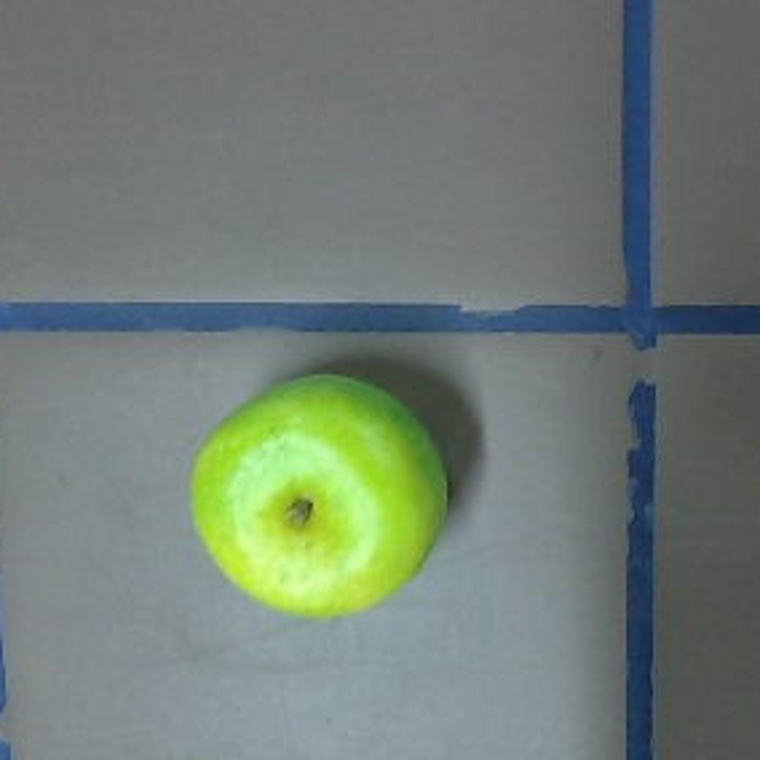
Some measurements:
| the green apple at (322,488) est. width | 8 cm |
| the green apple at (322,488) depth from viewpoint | 39 cm |
